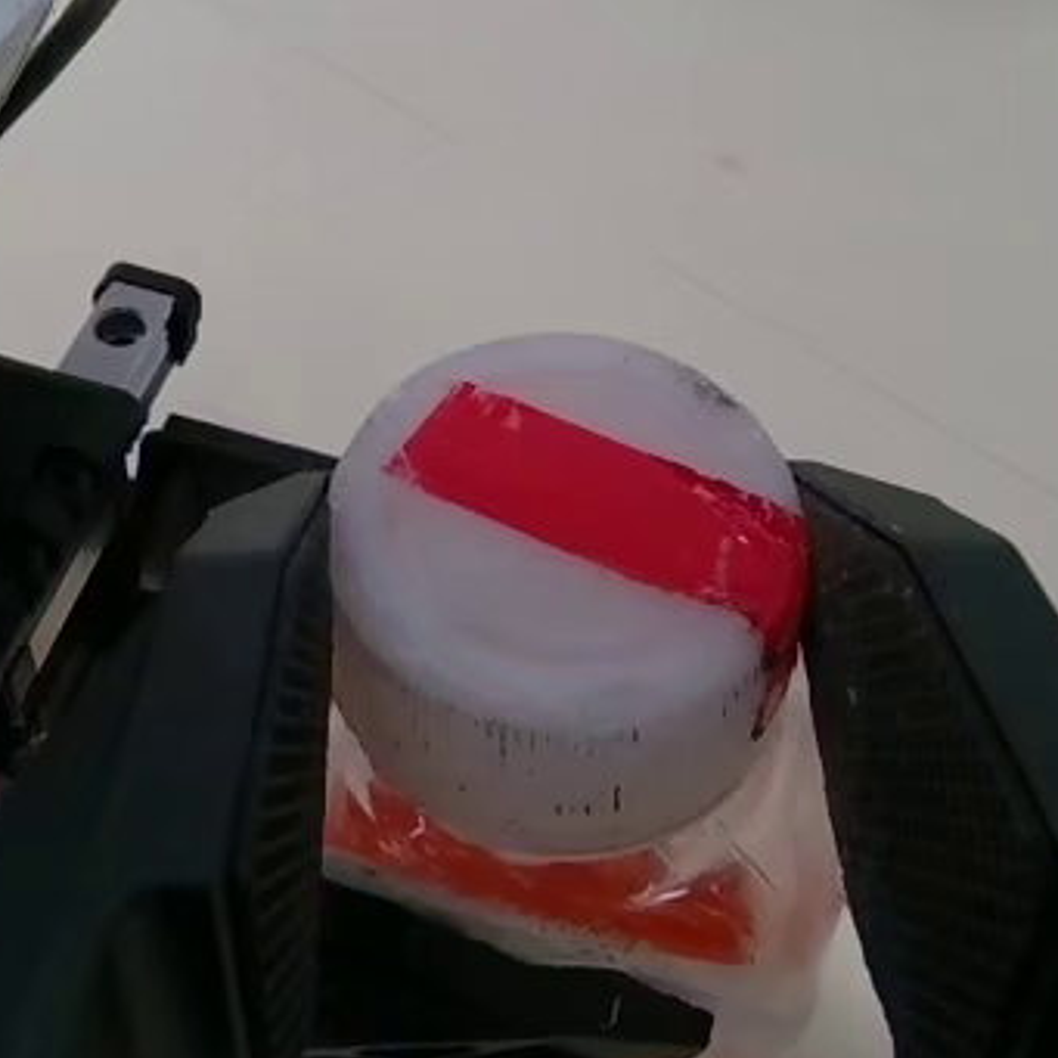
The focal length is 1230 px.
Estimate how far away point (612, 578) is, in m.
0.088
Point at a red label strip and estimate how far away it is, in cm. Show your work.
Location: (640, 516)
Endpoints: (442, 400), (800, 618)
Apparent size = √((800 − 442)² + (618 − 400)²) = 419 px
True size ≈ 3.1 cm
Depth = focal length × true size ÷ apparent size = 1230 × 3.1 ÷ 419 = 9.1 cm
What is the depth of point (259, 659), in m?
0.069
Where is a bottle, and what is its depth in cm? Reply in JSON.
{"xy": [578, 774], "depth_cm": 8.5}
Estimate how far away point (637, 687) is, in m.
0.083
